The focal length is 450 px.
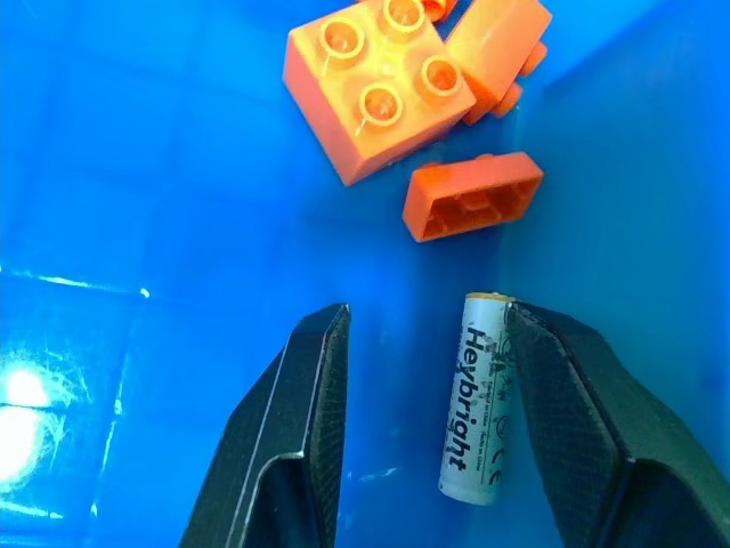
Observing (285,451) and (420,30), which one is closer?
(285,451)

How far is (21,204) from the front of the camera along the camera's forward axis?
11.0 cm

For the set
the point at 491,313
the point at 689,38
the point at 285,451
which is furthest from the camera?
the point at 491,313

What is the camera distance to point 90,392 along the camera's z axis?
0.351ft

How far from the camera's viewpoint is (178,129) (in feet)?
0.401

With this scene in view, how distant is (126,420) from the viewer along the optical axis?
10.5 centimetres

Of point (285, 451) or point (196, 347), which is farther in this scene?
point (196, 347)

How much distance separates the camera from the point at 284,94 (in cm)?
12.9

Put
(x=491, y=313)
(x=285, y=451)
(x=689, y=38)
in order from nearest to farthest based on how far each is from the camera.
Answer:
(x=285, y=451) < (x=689, y=38) < (x=491, y=313)

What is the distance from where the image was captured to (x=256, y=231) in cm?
12.2

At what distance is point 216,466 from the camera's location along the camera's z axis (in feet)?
0.198

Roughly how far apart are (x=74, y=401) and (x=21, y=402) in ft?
0.039

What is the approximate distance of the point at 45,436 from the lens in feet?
0.341

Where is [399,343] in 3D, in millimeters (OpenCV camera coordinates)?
(11, 19, 125)

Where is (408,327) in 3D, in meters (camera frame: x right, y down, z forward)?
(0.013, 0.015, 0.126)

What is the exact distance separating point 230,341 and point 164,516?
44 mm

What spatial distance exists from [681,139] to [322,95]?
7.8 centimetres

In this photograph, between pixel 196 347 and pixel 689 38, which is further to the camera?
pixel 196 347

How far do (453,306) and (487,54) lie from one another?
0.231 feet

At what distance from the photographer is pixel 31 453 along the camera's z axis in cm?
10.3

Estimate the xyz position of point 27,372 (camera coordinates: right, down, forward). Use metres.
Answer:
(-0.079, 0.024, 0.105)

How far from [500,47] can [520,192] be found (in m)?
0.041

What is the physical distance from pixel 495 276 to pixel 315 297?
52 mm
